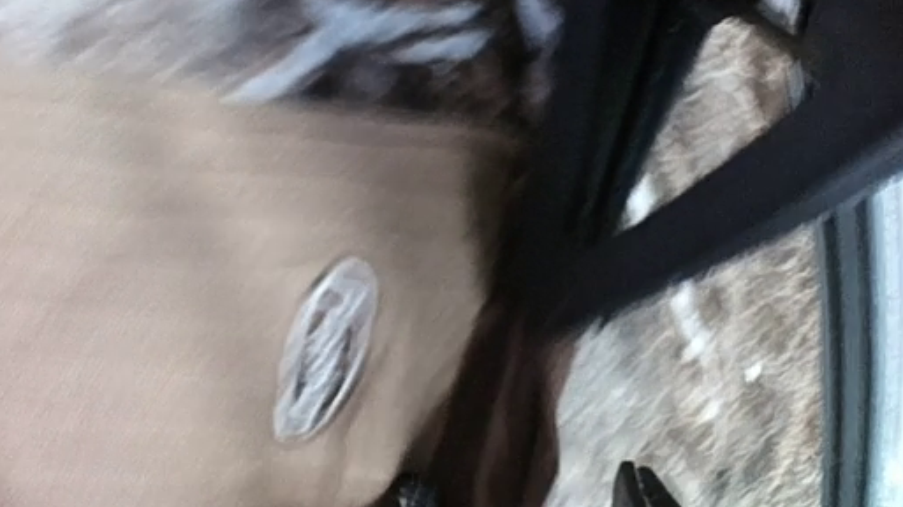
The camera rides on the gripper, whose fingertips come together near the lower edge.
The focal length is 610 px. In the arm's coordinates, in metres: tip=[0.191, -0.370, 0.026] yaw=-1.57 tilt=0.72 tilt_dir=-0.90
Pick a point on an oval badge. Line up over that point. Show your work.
Oval badge: pixel (328, 340)
Spot straight below the gripper: (494, 475)
Gap right in the image ~ -0.028 m
Gap up in the image ~ 0.029 m
Image right, in the arm's axes = (cos(yaw), sin(yaw)) = (cos(-1.57), sin(-1.57)) = (0.001, -1.000)
Image up, in the arm's axes = (-sin(yaw), cos(yaw)) = (1.000, 0.001)
Move = gap right * image right + gap up * image up = -0.028 * (0.001, -1.000) + 0.029 * (1.000, 0.001) = (0.029, 0.028) m
Target = tip + move = (0.191, -0.370) + (0.029, 0.028) = (0.220, -0.342) m
Length of the move = sqrt(0.029**2 + 0.028**2) = 0.040 m
Lined up to begin with (within 0.02 m)? 0.040 >= 0.02, so no
